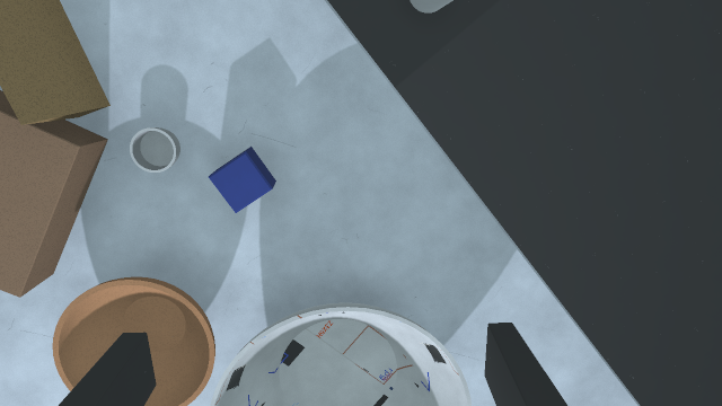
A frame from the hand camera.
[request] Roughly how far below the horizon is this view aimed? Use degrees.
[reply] roughly 76 degrees
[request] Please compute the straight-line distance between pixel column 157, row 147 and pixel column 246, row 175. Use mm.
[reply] roughly 82mm
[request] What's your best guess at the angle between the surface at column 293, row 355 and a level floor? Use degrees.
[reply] roughly 0 degrees
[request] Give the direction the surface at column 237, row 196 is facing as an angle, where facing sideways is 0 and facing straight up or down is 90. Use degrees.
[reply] roughly 90 degrees
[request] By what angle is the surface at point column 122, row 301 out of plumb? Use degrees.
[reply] roughly 46 degrees
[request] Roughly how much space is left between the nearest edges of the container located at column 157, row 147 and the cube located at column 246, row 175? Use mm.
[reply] roughly 30mm
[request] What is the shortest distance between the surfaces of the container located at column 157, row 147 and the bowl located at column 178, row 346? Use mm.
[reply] roughly 82mm
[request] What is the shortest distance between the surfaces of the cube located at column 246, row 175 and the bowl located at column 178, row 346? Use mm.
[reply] roughly 75mm
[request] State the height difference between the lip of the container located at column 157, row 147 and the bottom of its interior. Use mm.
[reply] roughly 15mm
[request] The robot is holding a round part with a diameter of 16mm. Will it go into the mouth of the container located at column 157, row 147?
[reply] yes
